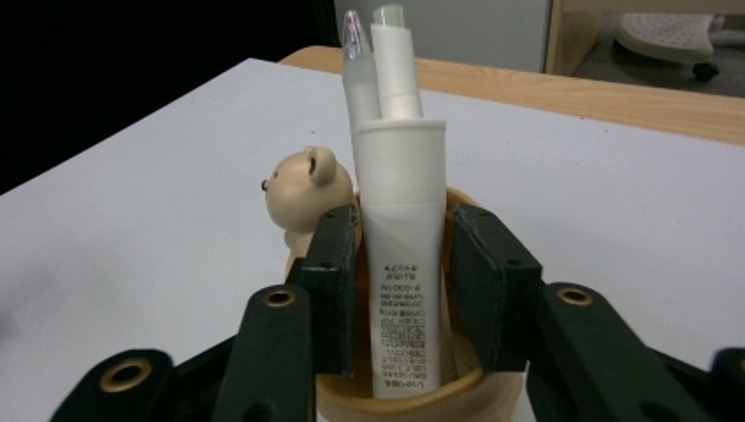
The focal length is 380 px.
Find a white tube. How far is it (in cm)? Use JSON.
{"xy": [399, 145], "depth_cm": 8.8}
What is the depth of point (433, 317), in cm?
9.1
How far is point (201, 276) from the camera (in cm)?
23.0
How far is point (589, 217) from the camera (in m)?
0.21
